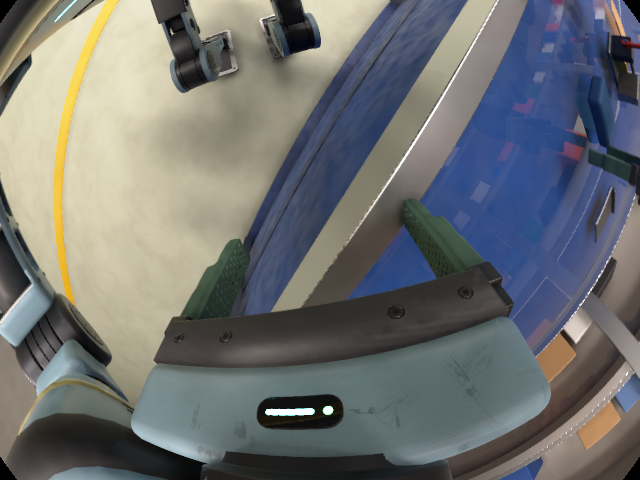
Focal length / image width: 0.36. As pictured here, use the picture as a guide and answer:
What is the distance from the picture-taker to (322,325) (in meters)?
0.06

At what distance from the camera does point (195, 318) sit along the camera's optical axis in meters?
0.09

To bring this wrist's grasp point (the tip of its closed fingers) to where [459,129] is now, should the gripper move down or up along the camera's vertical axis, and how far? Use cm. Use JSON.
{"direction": "up", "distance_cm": 6.7}

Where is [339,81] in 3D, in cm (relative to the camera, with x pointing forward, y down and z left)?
(73.1, -59.3, -7.3)

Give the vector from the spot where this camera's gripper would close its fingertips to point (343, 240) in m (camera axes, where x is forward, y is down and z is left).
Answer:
(0.002, 0.006, -0.015)

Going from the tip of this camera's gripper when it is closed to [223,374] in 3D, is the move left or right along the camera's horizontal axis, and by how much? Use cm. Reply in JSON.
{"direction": "left", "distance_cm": 2.6}

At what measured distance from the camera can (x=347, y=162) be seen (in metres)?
0.34

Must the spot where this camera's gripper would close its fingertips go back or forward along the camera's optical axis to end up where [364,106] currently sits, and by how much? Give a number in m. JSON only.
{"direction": "forward", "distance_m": 0.234}

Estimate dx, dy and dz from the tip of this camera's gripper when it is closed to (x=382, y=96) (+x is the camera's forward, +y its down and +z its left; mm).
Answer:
(172, -232, -102)

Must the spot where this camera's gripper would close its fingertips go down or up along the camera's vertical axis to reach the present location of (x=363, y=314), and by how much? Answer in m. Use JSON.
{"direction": "down", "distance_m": 0.025}

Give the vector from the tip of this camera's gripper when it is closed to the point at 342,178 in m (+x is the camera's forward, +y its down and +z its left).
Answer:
(0.183, -0.086, -0.032)

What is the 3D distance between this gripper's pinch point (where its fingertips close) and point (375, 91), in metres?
0.36

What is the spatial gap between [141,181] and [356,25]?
3.756 ft

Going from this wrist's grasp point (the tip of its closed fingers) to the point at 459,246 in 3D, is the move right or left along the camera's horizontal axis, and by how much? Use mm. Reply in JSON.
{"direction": "right", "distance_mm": 59}

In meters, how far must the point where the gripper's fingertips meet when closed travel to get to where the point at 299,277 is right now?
0.06

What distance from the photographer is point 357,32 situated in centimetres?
66.7

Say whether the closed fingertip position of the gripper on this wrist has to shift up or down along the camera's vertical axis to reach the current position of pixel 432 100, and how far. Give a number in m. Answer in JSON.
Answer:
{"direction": "up", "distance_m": 0.083}

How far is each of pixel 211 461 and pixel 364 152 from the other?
33.0cm

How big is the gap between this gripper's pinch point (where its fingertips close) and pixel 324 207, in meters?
0.21

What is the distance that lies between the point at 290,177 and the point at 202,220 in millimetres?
477
